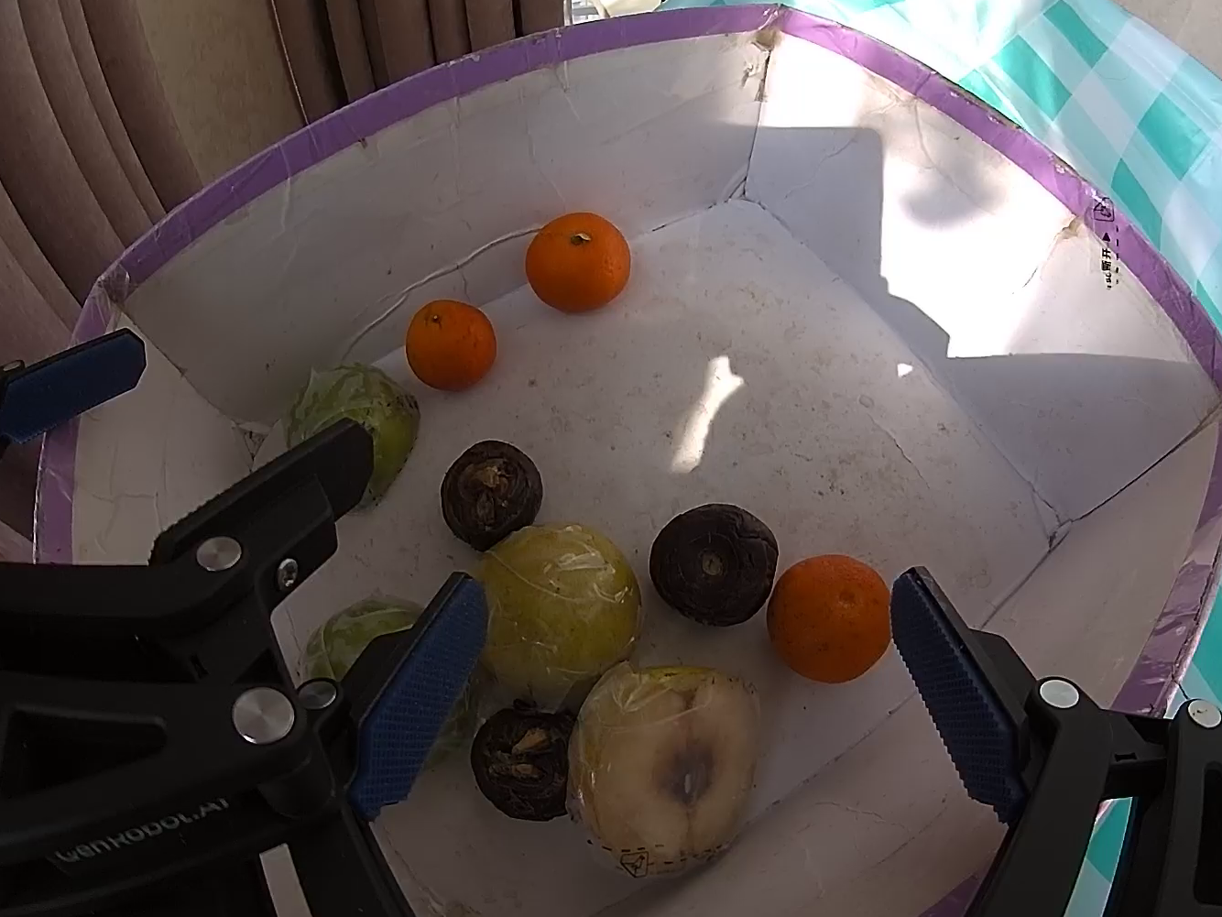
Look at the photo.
Prompt: From the camera, how far is the dark fruit at (715, 555)?
Response: The camera sees the dark fruit at (715, 555) at a depth of 6.9 inches.

Prompt: From the camera, how far is the orange at (827, 605)?
Response: Judging by eye, the orange at (827, 605) is 6.3 inches from the camera.

Prompt: Do you know how wide the dark fruit at (715, 555) is?
Response: The estimated width of the dark fruit at (715, 555) is 1.6 inches.

Prompt: Between the green fruit at (562, 592) and the pale fruit at (665, 745), which is nearer the lens?
Response: Comparing the pale fruit at (665, 745) with the green fruit at (562, 592), the nearer to the camera is the pale fruit.

